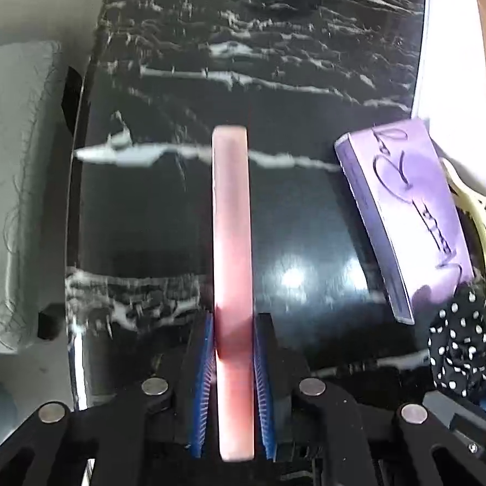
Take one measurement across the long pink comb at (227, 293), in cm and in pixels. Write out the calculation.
Actual size ≈ 1.4 cm
Edges: (214, 293), (252, 293)
Size in the image = 252 - 214 = 38 px
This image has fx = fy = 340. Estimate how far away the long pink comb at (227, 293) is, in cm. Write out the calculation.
Depth = focal length * actual size / size in the image = 340 * 1.4 / 38 = 12.5 cm
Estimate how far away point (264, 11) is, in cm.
15.7
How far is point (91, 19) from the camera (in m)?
0.470
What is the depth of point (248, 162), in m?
0.133
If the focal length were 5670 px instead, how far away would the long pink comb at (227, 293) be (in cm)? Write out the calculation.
Depth = focal length * actual size / size in the image = 5670 * 1.4 / 38 = 208.9 cm
